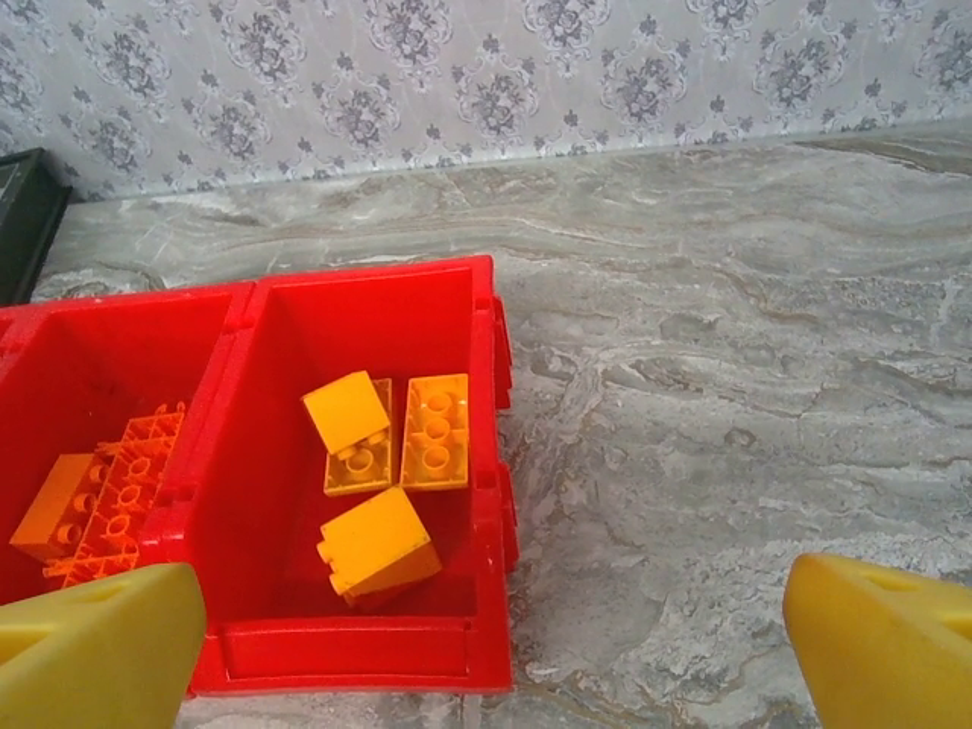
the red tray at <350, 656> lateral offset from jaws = 0.05 meters left
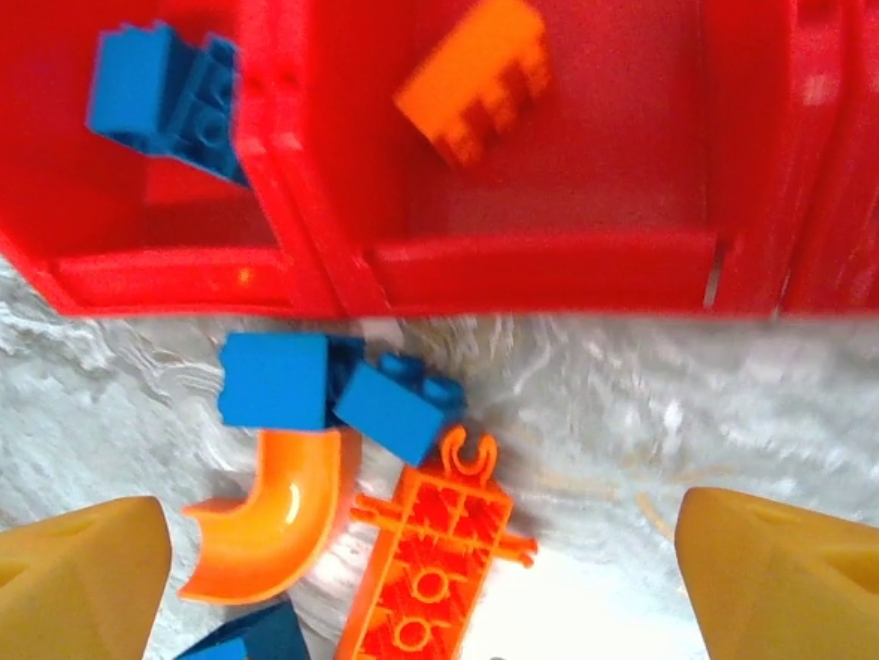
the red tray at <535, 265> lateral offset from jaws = 0.03 meters right
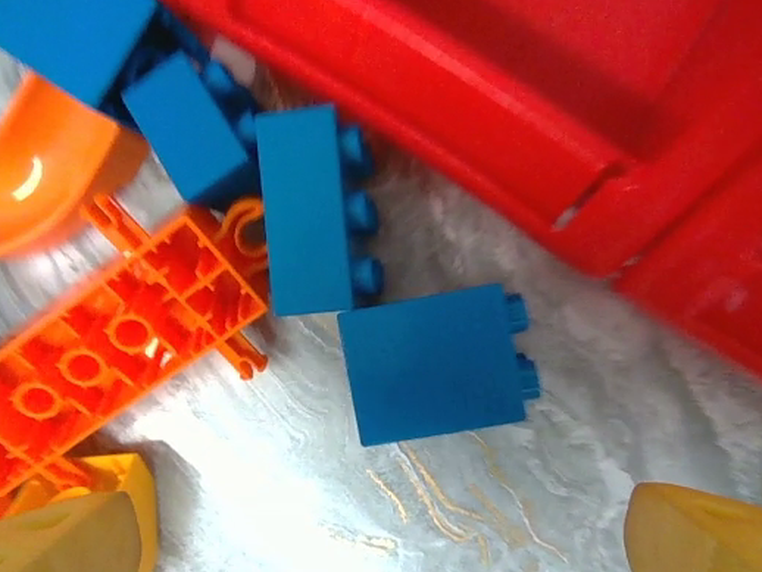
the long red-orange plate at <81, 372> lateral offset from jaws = 0.08 meters left
